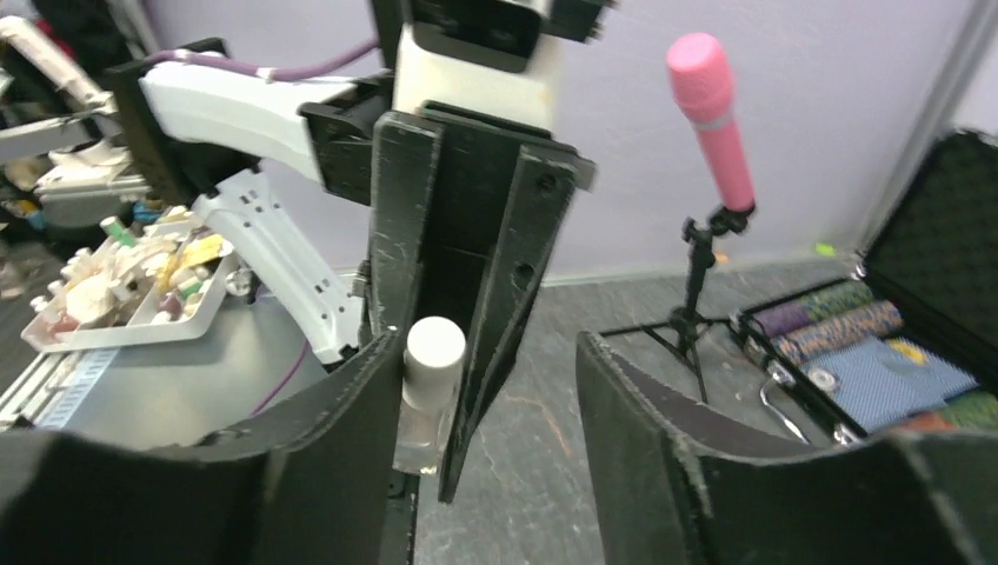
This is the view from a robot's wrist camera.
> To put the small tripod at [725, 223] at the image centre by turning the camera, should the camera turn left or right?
Right
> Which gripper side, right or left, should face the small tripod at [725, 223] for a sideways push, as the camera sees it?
Right
